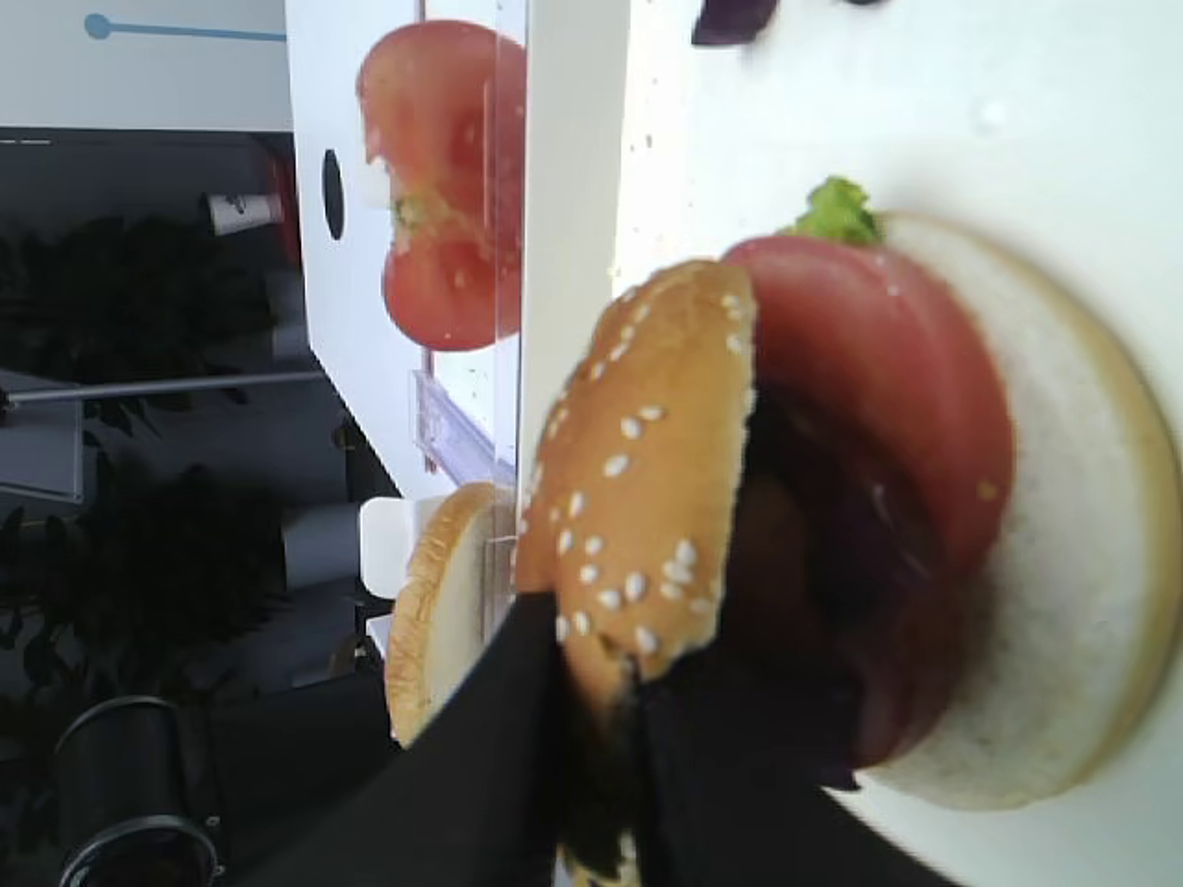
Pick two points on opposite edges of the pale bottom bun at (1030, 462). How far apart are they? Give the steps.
True span: about 7.7 cm
Endpoints: (1022, 804), (1036, 272)
Span in pixels = sqrt((1036 - 1022)^2 + (804 - 272)^2) = 532 px
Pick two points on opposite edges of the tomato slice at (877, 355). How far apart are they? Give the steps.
True span: about 5.2 cm
Endpoints: (761, 238), (1009, 489)
Span in pixels = sqrt((1009 - 761)^2 + (489 - 238)^2) = 353 px
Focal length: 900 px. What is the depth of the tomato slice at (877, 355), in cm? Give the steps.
Distance from the camera = focal length * true span / span in pixels = 900 * 5.2 / 353 = 13.3 cm
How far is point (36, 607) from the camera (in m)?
3.28
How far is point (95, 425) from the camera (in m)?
3.29
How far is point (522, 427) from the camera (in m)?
0.26
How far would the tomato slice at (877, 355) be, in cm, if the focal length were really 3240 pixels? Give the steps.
Distance from the camera = focal length * true span / span in pixels = 3240 * 5.2 / 353 = 47.7 cm
